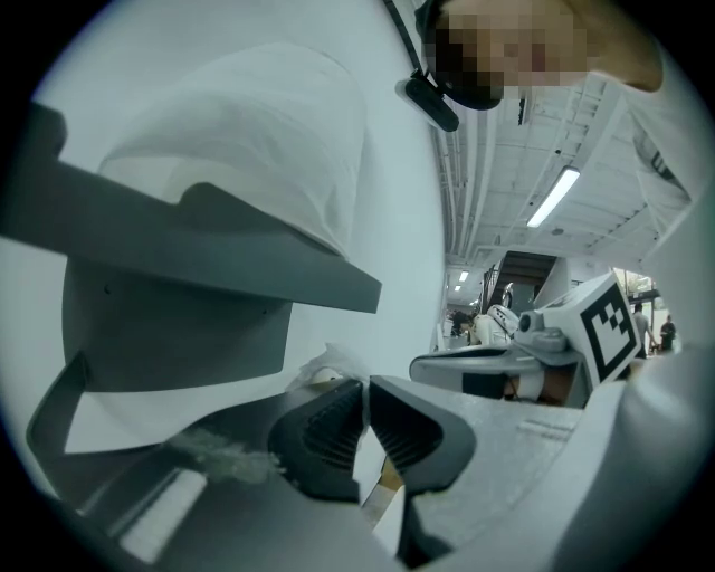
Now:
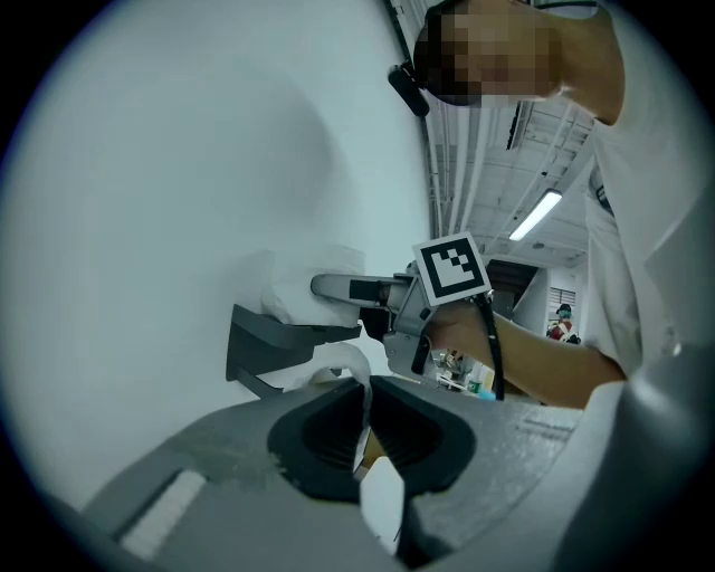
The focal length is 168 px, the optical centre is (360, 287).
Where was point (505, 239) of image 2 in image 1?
[521, 228]
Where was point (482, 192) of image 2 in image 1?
[495, 177]
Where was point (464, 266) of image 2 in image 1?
moved
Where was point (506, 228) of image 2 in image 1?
[522, 215]
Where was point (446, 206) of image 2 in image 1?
[459, 193]
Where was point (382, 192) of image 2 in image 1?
[393, 142]
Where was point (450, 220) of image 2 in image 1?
[464, 209]
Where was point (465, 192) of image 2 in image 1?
[478, 177]
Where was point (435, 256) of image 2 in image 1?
moved
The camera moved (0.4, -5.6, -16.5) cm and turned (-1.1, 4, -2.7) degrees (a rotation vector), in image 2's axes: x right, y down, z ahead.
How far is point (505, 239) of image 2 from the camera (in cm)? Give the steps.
Same point in image 1: (521, 228)
Lens distortion: too large to triangulate
Depth by eye ~ 255.6 cm
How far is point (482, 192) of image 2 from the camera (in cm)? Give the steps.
Same point in image 1: (495, 177)
Lens distortion: too large to triangulate
Depth by eye ~ 182.4 cm
